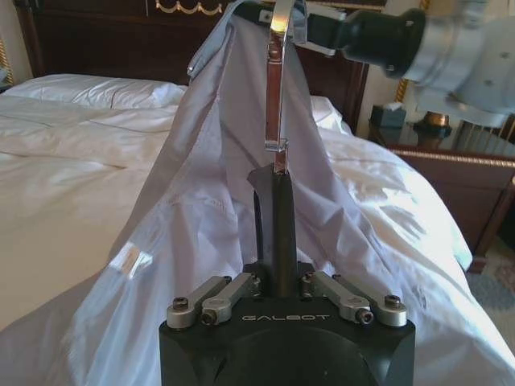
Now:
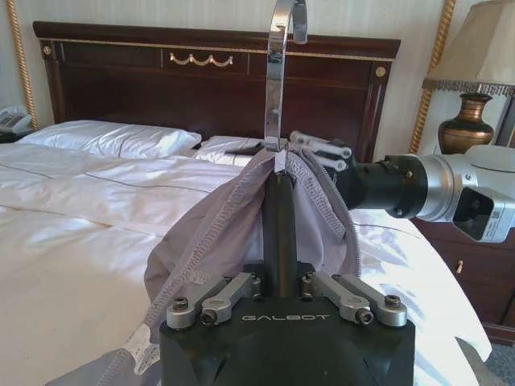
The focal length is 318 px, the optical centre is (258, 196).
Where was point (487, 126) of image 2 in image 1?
hidden
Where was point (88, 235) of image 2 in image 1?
[106, 174]
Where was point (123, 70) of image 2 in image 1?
[105, 19]
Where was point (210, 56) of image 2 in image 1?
[198, 3]
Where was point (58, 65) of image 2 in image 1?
[31, 12]
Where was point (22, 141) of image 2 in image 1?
[4, 94]
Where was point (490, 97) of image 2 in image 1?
hidden
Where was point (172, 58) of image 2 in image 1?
[158, 5]
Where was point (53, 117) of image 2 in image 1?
[31, 70]
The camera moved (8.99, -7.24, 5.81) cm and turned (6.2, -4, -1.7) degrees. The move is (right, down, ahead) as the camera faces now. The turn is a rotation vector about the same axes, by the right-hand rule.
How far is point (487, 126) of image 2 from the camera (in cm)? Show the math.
Same point in image 1: hidden, so can't triangulate
Depth ≈ 132.7 cm
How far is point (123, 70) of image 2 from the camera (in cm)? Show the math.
Same point in image 1: (105, 19)
Lens distortion: small
Corrected for the turn = (105, 19) rotated by (-6.2, 4, 1.7) degrees = (143, 62)
Shift in x = 143 - 123 = 20 px
Pixels from centre = 143 - 258 = -115 px
Depth = (focal length * move right - pixels from centre * move ahead) / shift = (318 * 8.99 - (-115) * 5.81) / 20 = (2858.82 - (-668.15)) / 20 = 3526.97 / 20 = 176.3 cm
